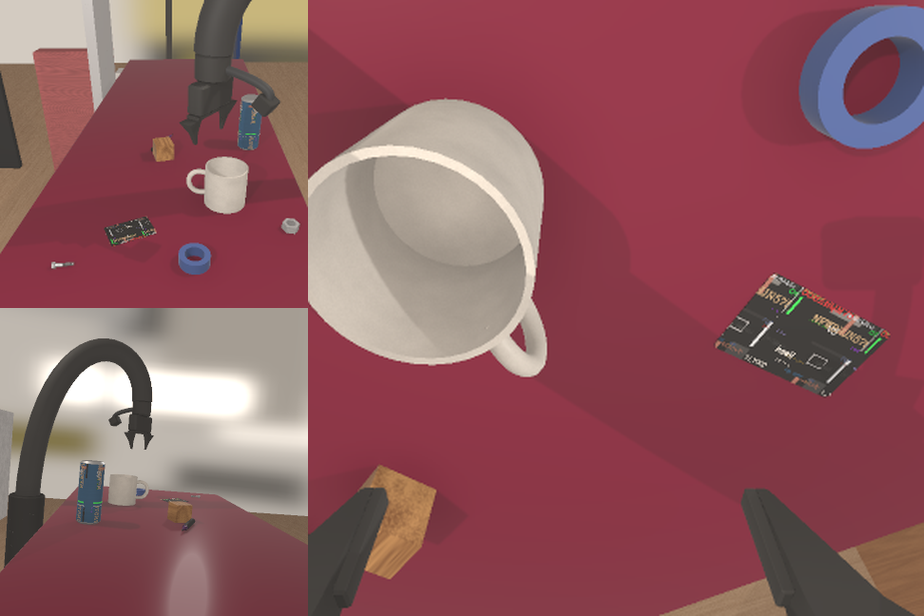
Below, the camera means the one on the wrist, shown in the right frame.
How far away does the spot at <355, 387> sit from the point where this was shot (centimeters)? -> Looks like 29 centimeters.
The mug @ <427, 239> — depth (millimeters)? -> That's 239 millimeters.
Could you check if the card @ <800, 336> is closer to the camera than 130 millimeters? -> no
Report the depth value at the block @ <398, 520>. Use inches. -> It's roughly 12 inches from the lens.
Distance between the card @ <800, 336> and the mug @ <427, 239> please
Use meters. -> Estimated: 0.21 meters.
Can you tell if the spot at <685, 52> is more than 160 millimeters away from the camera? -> yes
